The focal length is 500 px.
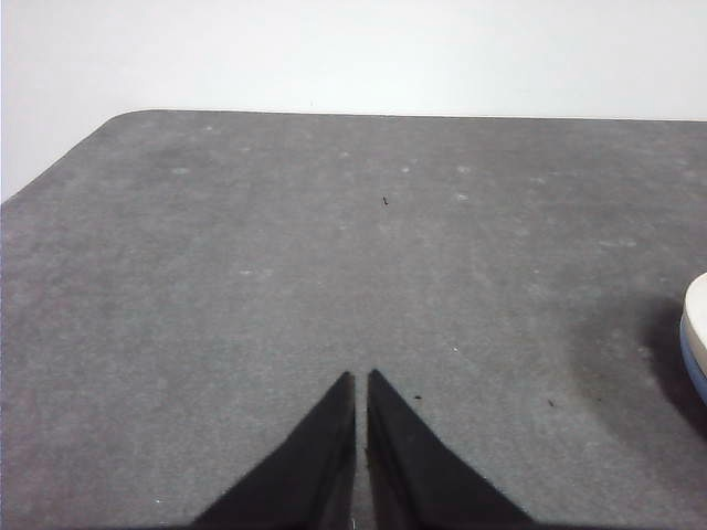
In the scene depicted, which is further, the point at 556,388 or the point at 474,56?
the point at 474,56

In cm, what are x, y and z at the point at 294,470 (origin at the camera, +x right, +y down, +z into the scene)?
(-1.1, 3.2, 7.9)

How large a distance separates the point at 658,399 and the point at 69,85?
2.452ft

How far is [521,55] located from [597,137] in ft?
0.490

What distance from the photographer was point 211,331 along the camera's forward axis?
0.316 m

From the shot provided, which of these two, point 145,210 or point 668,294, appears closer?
point 668,294

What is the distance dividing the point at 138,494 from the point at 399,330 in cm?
16.8

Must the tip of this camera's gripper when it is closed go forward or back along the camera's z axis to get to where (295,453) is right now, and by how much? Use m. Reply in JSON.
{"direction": "back", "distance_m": 0.039}

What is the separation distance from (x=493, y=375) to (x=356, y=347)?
0.082m

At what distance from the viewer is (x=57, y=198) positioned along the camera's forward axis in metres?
0.465

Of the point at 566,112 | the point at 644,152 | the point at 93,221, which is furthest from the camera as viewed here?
the point at 566,112

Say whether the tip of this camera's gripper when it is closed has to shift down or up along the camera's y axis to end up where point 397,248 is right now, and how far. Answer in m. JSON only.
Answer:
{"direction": "up", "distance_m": 0.043}

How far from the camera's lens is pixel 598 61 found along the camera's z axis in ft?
2.264

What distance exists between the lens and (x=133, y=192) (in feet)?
1.569

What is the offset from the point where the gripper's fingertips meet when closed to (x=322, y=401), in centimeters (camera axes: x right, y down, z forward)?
(-0.9, -0.1, -1.8)

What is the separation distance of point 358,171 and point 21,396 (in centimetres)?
36.8

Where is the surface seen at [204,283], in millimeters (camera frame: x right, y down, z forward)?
(-112, 13, 359)

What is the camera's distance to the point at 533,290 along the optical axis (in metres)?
0.363

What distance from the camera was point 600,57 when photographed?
688 millimetres

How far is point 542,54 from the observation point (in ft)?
2.237

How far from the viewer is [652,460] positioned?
0.245 m

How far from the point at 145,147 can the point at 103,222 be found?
0.596 feet

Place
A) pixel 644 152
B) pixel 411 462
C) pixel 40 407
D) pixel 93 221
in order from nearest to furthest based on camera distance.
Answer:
1. pixel 411 462
2. pixel 40 407
3. pixel 93 221
4. pixel 644 152

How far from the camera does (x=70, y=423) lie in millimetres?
255

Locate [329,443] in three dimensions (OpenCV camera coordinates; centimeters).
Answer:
(-0.6, 3.1, 8.7)

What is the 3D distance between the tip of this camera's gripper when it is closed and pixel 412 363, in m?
0.178

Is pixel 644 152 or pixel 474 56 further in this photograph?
pixel 474 56
